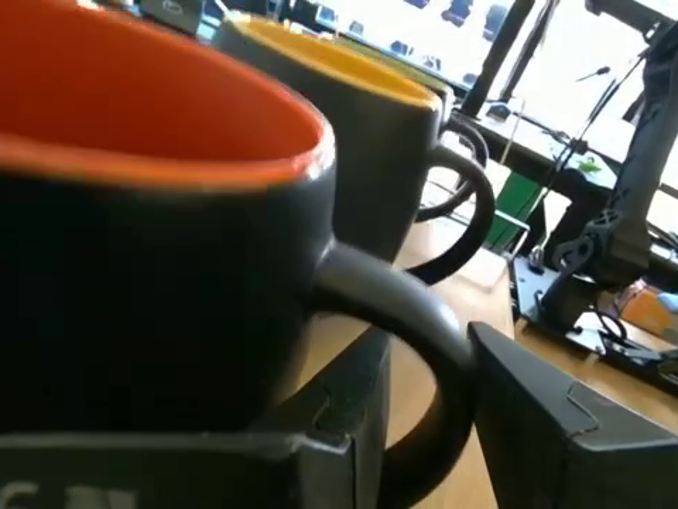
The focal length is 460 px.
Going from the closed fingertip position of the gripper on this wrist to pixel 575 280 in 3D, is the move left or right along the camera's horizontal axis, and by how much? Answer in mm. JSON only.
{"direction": "right", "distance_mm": 294}

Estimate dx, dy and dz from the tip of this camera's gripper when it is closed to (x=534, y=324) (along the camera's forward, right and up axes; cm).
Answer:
(48.6, 24.4, -7.5)

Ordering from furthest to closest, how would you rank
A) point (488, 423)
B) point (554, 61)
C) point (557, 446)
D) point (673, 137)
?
point (554, 61), point (673, 137), point (488, 423), point (557, 446)

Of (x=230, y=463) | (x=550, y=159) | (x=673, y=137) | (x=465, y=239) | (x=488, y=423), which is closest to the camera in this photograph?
(x=230, y=463)

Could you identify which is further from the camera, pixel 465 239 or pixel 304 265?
pixel 465 239

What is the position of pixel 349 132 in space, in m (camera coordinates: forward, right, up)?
(0.149, 0.004, 0.040)

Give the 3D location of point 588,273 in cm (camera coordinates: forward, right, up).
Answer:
(56.3, 32.4, -2.5)

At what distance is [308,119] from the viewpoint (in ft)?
0.305

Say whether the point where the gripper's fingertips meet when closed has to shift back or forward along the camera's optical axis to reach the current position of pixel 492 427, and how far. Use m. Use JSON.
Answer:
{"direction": "back", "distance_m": 0.025}

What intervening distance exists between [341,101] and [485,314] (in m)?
0.186

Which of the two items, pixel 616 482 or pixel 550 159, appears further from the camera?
pixel 550 159

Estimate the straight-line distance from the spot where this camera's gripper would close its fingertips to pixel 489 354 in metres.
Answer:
0.025

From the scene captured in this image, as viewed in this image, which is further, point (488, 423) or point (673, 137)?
point (673, 137)

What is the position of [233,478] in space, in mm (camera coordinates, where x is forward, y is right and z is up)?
(36, -8, -17)

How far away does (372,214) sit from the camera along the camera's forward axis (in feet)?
0.547

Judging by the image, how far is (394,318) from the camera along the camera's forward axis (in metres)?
0.077

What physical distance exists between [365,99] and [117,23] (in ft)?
0.229

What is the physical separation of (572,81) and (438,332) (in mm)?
3310

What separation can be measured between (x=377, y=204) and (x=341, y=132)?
31mm

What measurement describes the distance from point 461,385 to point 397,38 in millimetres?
3077

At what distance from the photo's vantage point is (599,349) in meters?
0.584

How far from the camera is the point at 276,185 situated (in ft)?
0.205

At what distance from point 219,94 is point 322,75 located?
0.146 feet

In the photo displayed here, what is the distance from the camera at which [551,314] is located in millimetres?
604

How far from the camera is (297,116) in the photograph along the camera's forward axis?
96mm

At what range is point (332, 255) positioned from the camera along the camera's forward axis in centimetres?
7.8

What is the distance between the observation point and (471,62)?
8.955 feet
